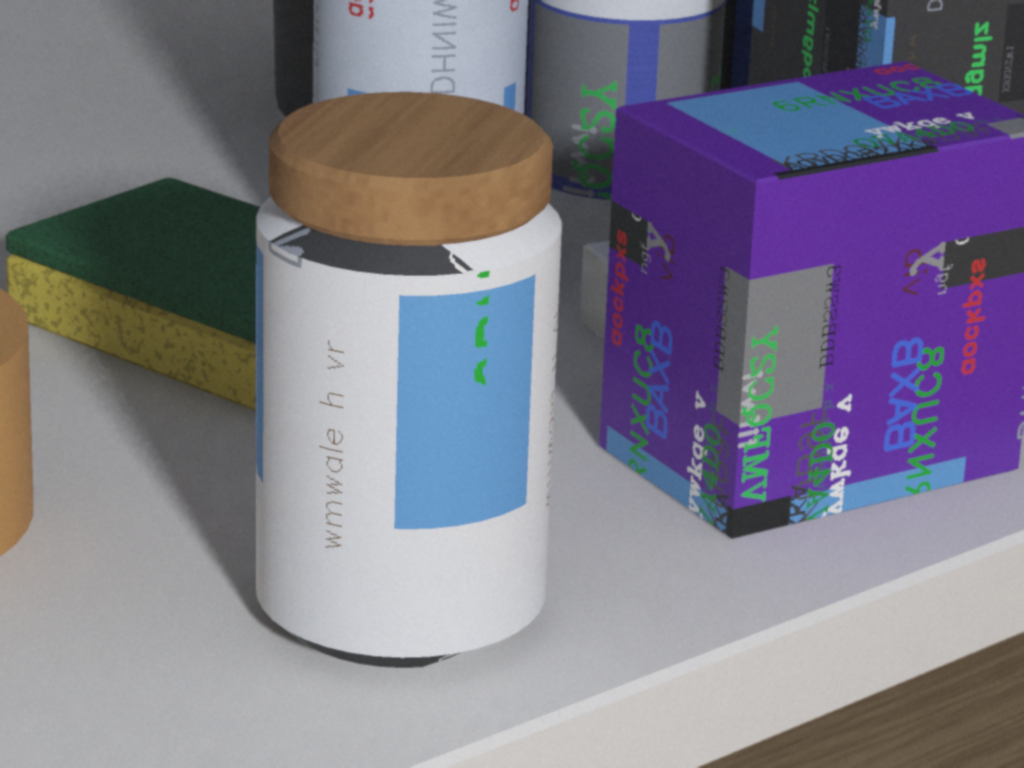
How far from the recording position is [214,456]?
0.790 m

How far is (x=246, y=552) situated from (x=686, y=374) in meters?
0.116

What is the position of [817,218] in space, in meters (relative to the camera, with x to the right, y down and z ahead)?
(0.072, -0.039, 0.732)

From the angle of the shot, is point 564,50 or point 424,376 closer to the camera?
point 424,376

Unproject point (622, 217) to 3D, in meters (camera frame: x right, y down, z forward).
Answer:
(0.028, -0.041, 0.772)

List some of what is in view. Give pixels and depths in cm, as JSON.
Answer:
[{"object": "box", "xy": [815, 294], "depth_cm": 74.1}]

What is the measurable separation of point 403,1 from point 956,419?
191 mm

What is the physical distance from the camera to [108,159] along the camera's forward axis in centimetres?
99.4

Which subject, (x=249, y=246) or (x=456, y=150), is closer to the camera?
(x=456, y=150)

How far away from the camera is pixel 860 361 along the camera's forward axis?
2.480 ft

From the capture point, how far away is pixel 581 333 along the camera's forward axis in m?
0.874

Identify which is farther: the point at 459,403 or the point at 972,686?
the point at 972,686

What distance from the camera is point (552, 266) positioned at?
2.199 feet

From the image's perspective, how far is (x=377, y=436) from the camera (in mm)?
662

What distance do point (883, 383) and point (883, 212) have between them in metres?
0.046

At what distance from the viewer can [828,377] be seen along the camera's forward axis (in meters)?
0.752

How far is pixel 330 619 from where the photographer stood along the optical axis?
2.242 ft

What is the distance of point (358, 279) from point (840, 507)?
17.4 cm
